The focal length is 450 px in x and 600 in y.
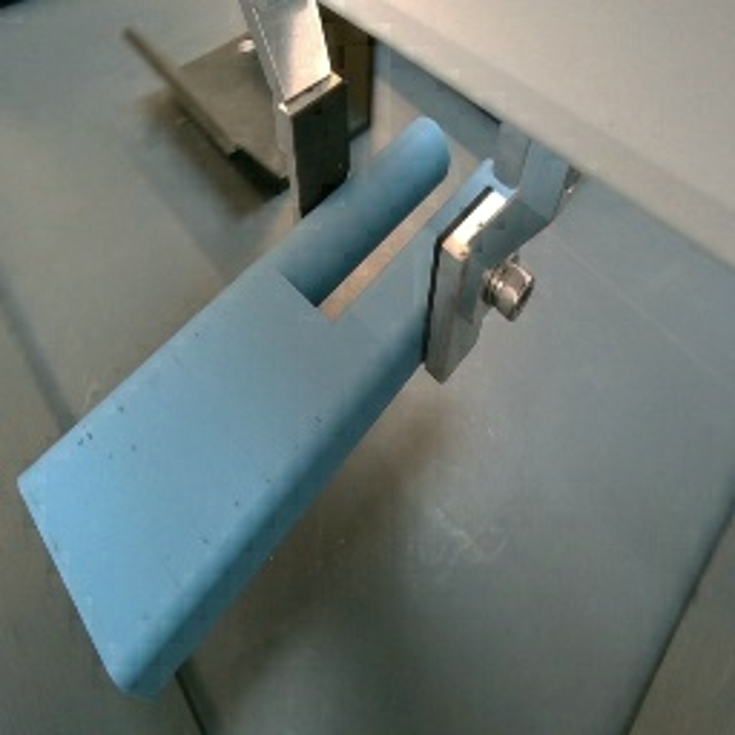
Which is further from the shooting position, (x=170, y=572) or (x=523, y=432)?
(x=523, y=432)

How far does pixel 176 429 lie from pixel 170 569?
2.7 cm

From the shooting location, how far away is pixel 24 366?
0.20 metres

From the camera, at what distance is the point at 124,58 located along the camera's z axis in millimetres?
327

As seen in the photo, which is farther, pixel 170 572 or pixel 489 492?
pixel 489 492

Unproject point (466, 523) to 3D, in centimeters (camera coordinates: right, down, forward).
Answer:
(4.5, 4.9, 18.7)

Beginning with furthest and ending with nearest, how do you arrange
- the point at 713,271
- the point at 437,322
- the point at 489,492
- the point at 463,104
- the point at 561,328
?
the point at 463,104 → the point at 713,271 → the point at 561,328 → the point at 489,492 → the point at 437,322

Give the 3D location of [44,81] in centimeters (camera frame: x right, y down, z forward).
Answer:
(-22.1, -15.1, 31.2)

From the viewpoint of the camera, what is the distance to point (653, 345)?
22.9 centimetres

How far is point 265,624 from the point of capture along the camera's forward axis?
168mm

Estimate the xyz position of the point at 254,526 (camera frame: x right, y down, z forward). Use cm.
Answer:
(-2.5, 2.8, 10.5)

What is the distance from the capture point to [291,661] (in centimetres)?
16.3

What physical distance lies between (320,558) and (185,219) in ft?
0.55

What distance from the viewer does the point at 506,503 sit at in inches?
7.51

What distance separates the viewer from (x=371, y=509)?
18.8cm

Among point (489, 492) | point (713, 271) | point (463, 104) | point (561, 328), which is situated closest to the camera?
point (489, 492)

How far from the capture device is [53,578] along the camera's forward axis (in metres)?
0.15

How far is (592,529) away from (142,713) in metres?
0.17

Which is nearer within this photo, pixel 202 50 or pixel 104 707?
pixel 104 707

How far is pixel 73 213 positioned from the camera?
10.14 inches

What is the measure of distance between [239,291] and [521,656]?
0.14 m

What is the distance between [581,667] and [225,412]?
0.15 m
